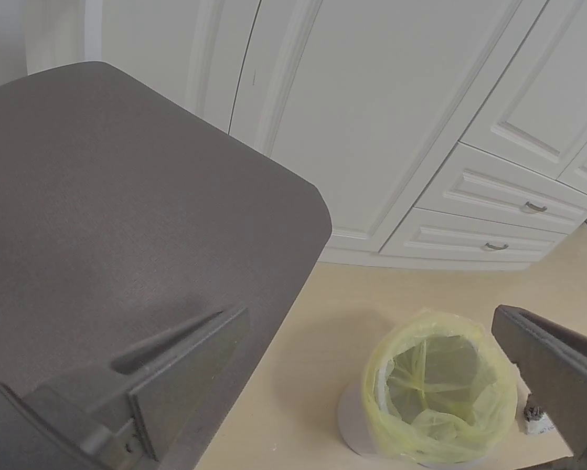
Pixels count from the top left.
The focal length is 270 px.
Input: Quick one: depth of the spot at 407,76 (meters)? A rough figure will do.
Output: 0.34 meters
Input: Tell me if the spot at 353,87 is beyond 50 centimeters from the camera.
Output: no
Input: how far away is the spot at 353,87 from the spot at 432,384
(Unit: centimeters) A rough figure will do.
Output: 51 centimeters
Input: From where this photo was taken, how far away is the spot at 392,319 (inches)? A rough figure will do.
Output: 27 inches
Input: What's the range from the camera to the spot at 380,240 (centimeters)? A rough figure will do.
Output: 66 centimeters
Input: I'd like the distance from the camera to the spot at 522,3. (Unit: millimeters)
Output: 211 millimeters
